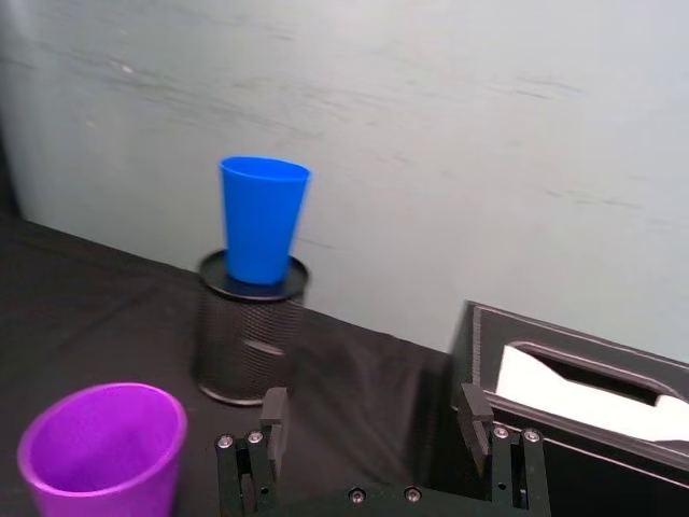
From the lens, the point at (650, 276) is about 64.8 cm away.
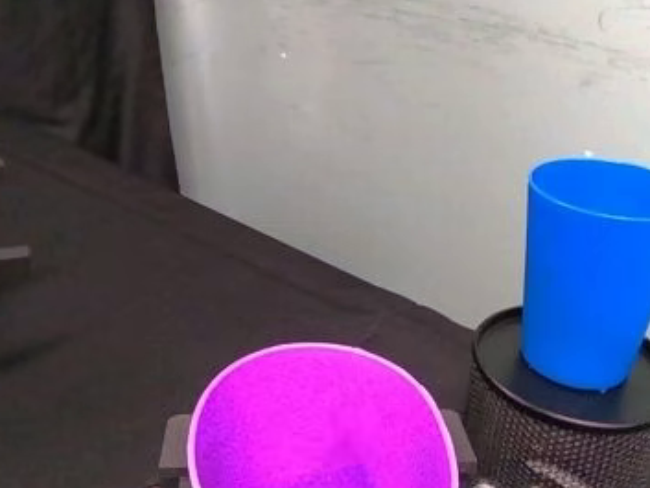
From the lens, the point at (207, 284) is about 54.6 cm away.
